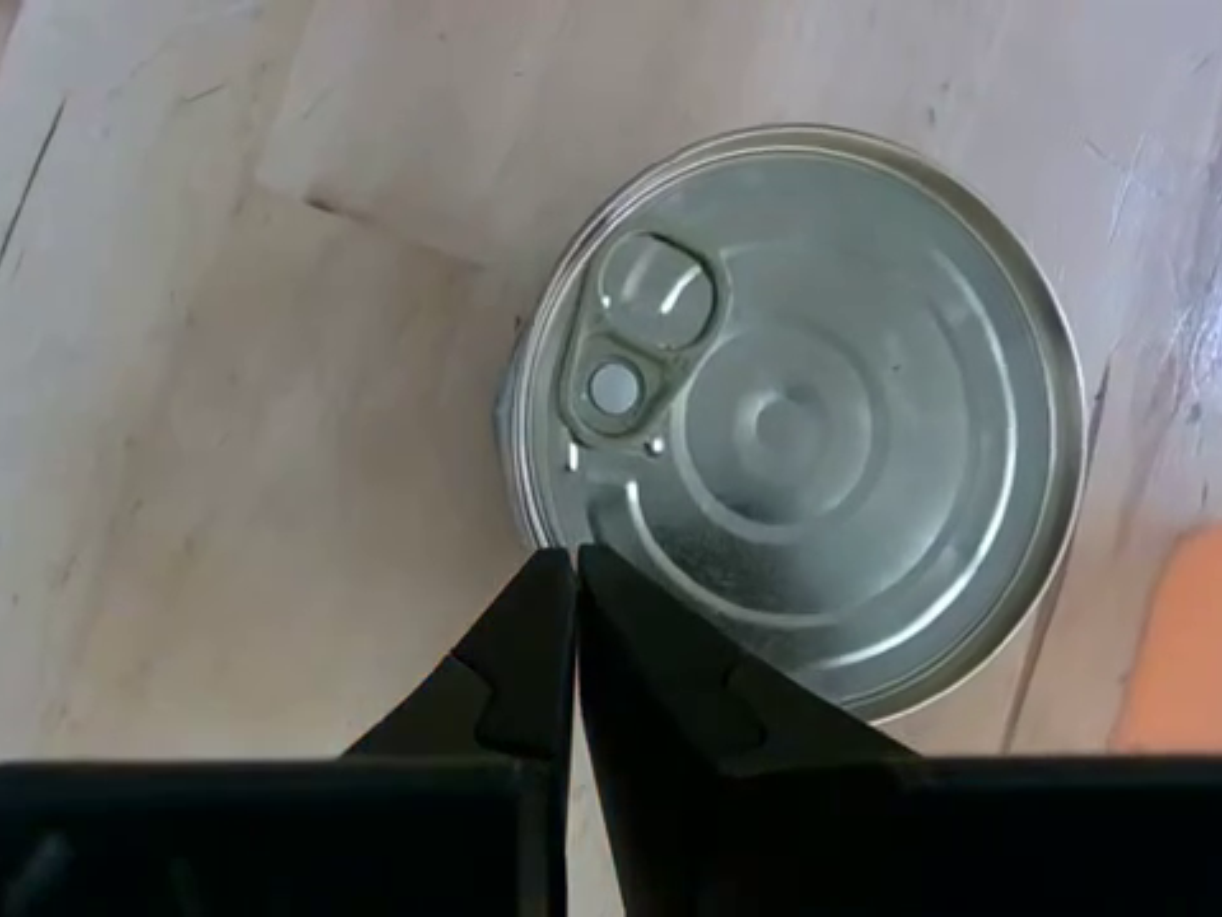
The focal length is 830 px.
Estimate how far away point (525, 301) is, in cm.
15.4
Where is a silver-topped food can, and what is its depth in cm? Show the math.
Location: (818, 459)
Edges: (562, 262), (1069, 532)
Span in pixels = sqrt((1069 - 562)**2 + (532 - 262)**2) = 574 px
Actual span ~ 8.3 cm
Depth = focal length * actual span / span in pixels = 830 * 8.3 / 574 = 12.0 cm
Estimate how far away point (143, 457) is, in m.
0.144
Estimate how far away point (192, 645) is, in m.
0.145
